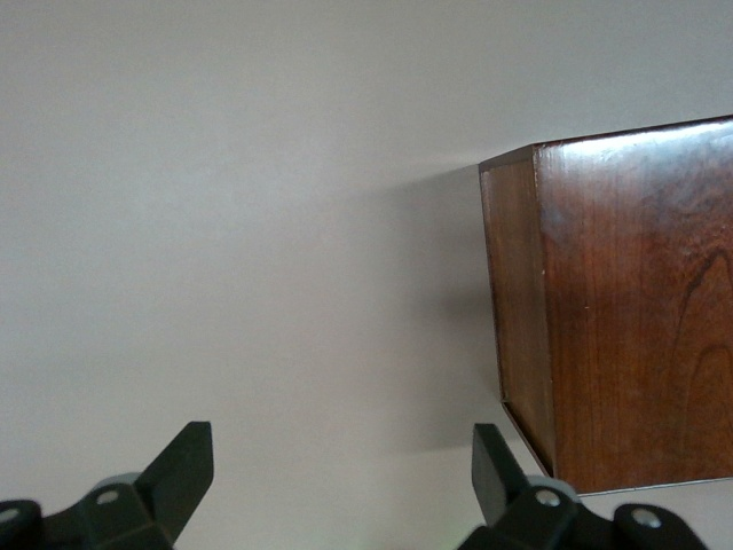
how much to move the arm left or right and up or down so it lines up with the block @ (609, 226)
Answer in a sentence.
=> Jog 22.2 cm to the right and 9.0 cm up.
How far in front of the tool tip does the block @ (609, 226) sit along the approach axis, ignoring sideways offset? Tell me briefly.
=> Close to 23.6 cm.
